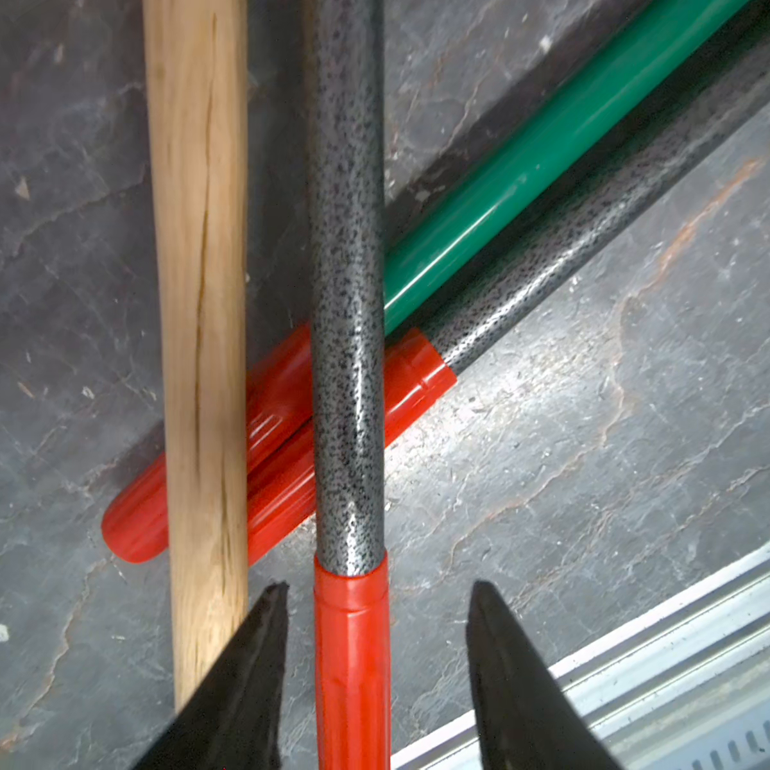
Using top-left origin pixel coordinates, which of the wooden handle or the red grip has the minimum vertical coordinate? the wooden handle
Suppose the red grip slid a tiny bit left within the picture. Would its on-screen distance from the wooden handle grow? no
Suppose the wooden handle and the red grip trade spots. Would the wooden handle then be the one farther left in the image? no
Pushing the green hoe at (540,153) in a straight line until it touches the small hoe at (347,265): which way does the green hoe at (540,153) travel in the camera's view, right or left? left
